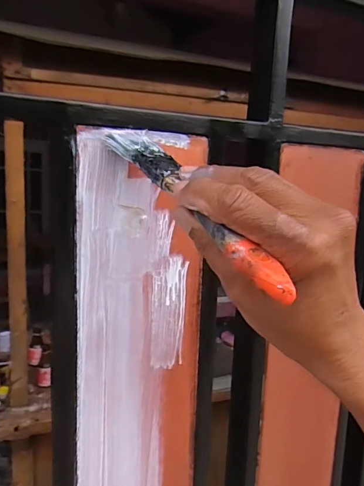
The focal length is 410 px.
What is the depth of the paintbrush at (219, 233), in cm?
22.9
